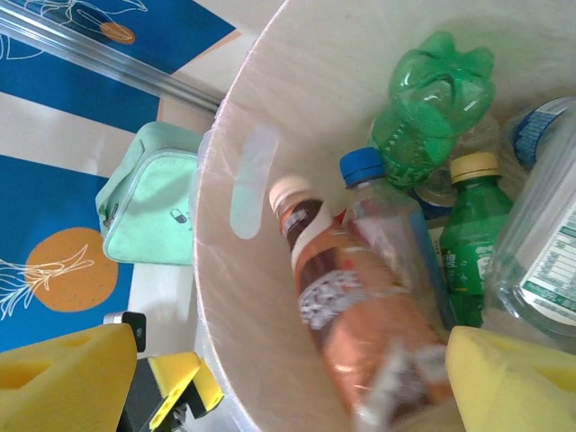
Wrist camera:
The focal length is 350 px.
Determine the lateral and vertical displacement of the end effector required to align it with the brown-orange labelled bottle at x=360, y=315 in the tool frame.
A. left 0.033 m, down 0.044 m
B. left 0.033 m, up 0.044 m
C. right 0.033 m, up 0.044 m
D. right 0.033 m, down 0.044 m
D. right 0.033 m, down 0.044 m

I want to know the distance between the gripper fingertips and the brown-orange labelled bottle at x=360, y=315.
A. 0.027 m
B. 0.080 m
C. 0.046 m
B. 0.080 m

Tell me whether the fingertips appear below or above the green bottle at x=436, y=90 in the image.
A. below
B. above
A. below

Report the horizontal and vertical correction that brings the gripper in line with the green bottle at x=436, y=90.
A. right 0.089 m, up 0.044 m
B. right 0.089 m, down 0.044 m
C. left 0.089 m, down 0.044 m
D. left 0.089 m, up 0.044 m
A. right 0.089 m, up 0.044 m

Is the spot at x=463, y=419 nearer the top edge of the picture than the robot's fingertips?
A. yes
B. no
B. no

